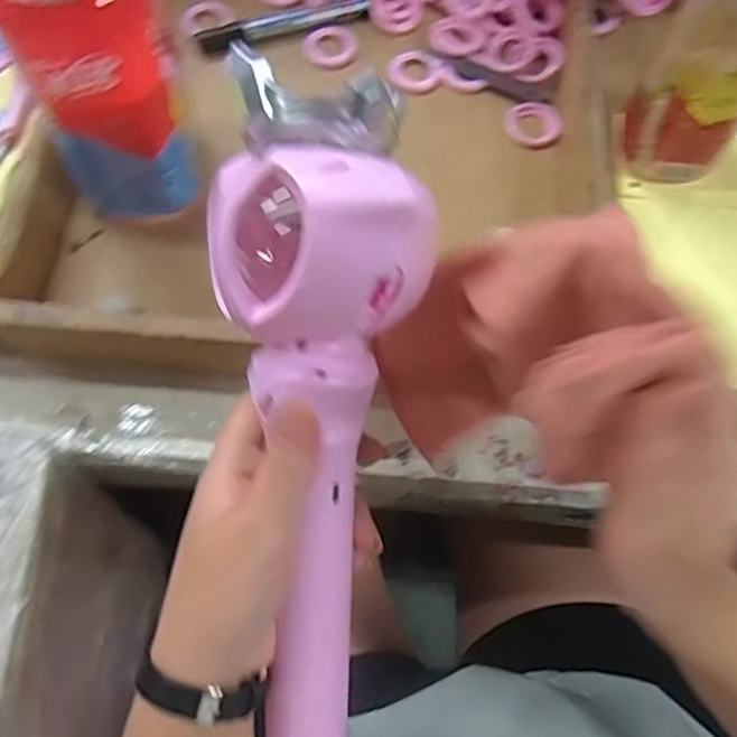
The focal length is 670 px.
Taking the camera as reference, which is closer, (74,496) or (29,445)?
(29,445)

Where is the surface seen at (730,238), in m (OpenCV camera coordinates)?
(0.242, -0.087, 0.446)

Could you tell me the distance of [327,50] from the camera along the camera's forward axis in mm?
501

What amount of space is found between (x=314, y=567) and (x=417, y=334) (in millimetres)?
131

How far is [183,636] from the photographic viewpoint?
0.259m

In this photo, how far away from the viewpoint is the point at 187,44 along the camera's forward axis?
49.9 cm

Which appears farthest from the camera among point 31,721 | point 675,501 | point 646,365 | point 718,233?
point 718,233

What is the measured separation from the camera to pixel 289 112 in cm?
24.6

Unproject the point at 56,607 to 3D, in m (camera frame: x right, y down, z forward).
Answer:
(-0.187, 0.143, 0.401)

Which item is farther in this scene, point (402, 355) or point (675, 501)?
point (402, 355)

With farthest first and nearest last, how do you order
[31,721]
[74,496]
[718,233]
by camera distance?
[718,233], [74,496], [31,721]

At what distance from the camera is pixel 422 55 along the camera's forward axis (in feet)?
1.652

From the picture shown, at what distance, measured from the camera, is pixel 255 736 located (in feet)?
0.979

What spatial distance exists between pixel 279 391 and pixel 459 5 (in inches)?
15.84

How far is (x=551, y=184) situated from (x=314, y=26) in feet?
0.709

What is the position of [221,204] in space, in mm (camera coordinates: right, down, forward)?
(-54, -61, 247)

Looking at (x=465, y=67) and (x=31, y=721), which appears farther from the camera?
(x=465, y=67)

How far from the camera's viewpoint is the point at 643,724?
16.12 inches

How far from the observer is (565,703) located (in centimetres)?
40.3

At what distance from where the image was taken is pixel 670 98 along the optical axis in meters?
0.412

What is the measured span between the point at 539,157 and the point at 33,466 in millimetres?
386

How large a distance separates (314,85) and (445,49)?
0.346ft

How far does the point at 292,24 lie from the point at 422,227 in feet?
1.110
